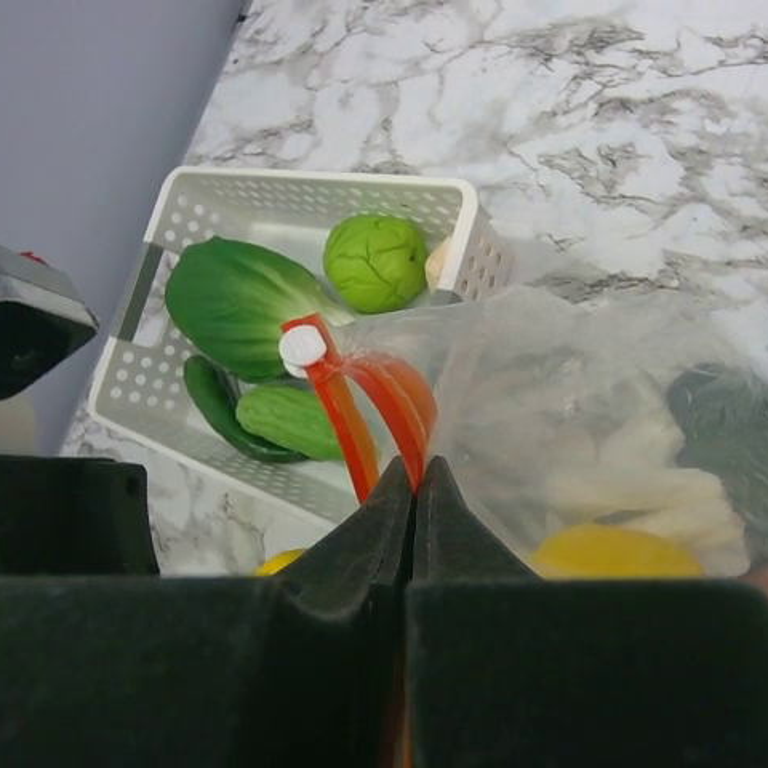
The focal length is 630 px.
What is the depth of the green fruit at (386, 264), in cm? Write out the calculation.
Real size ≈ 6.7 cm
Edge pixels: (324, 264), (424, 264)
Apparent size = 424 − 324 = 100 px
Distance = focal length × real size ÷ apparent size = 630 × 6.7 ÷ 100 = 42.2 cm
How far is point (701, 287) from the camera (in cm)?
35.7
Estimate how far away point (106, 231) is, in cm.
65.5
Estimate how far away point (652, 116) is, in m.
0.396
